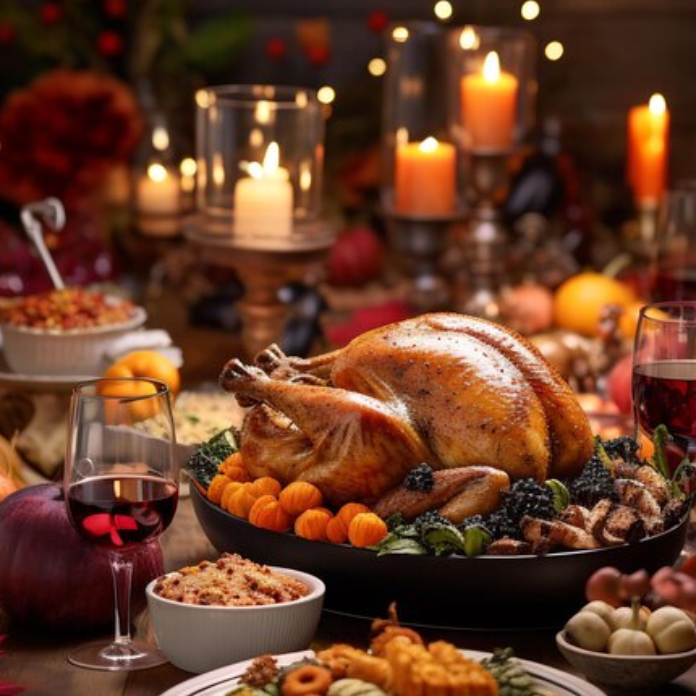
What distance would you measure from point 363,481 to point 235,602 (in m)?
0.26

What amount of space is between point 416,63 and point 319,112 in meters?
0.34

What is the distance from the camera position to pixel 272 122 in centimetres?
328

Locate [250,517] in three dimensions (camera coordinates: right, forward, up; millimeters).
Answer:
(-111, 1901, -192)

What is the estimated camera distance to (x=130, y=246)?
4.16 metres

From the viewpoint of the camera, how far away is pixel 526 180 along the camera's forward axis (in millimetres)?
4011

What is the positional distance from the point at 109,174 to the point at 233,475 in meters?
2.37

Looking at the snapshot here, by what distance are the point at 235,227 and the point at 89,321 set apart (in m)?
0.38

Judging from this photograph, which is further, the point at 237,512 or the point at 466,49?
the point at 466,49

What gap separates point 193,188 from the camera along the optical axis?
13.9ft

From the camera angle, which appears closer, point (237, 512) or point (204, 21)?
point (237, 512)

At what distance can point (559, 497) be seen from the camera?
1.85 meters

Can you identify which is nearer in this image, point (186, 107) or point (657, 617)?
point (657, 617)

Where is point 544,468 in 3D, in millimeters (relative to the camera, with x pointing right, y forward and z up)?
(224, 1900, -138)

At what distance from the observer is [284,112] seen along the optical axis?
3.28 m

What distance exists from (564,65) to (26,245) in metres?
2.06

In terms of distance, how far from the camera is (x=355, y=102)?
476 centimetres

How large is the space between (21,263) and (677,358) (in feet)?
6.65

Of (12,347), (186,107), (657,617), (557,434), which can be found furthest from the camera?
(186,107)

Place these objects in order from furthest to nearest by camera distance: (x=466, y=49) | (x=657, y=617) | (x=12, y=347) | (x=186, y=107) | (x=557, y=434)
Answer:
(x=186, y=107) → (x=466, y=49) → (x=12, y=347) → (x=557, y=434) → (x=657, y=617)

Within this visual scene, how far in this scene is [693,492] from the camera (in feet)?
6.33

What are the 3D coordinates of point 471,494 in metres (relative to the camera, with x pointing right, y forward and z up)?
(0.14, 1.84, -0.16)

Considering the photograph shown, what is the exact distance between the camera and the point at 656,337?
2.02 m
